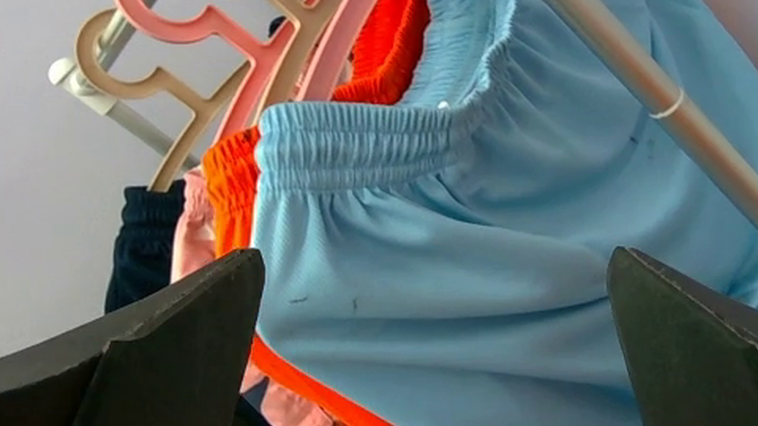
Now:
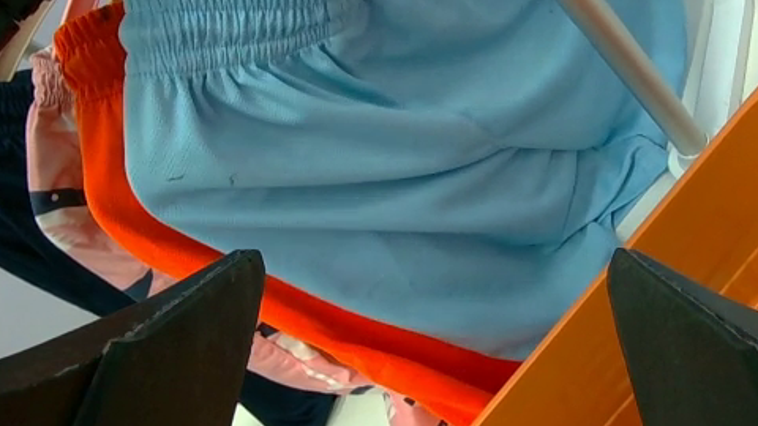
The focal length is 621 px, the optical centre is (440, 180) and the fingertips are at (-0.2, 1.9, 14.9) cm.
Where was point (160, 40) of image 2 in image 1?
[297, 156]
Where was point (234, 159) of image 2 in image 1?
[358, 283]
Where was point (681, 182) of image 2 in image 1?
out of view
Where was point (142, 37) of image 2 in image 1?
[281, 152]
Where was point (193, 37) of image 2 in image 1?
[326, 155]
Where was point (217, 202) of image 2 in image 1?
[335, 334]
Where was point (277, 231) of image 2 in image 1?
[394, 366]
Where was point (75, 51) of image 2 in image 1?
[219, 169]
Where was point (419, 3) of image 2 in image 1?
[527, 145]
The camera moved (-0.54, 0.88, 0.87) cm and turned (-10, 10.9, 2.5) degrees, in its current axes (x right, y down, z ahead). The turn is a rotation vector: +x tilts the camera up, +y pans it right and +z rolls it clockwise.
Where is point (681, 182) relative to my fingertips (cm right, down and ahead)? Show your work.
Same point in image 1: out of view, so can't triangulate
Estimated depth: about 34.6 cm
Right of the camera = (x - centre x) * depth / focal length = (681 - 440) * 34.6 / 621 = 13.4 cm
Down from the camera = (y - centre y) * depth / focal length = (182 - 180) * 34.6 / 621 = 0.1 cm
From the fingertips = (right, down, depth) - fingertips = (13.4, 0.1, 34.6) - (-0.2, 1.9, 14.9) = (13.6, -1.8, 19.7) cm
Between the fingers? no
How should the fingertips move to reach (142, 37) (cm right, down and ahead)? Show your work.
Same point in image 1: (281, 152)
Lens distortion: too large to triangulate
Estimated depth: about 25.9 cm
Right of the camera: about -12.6 cm
Down from the camera: about -6.0 cm
From the fingertips = (right, down, depth) - fingertips = (-12.6, -6.0, 25.9) - (-0.2, 1.9, 14.9) = (-12.4, -7.9, 11.0) cm
Between the fingers? no
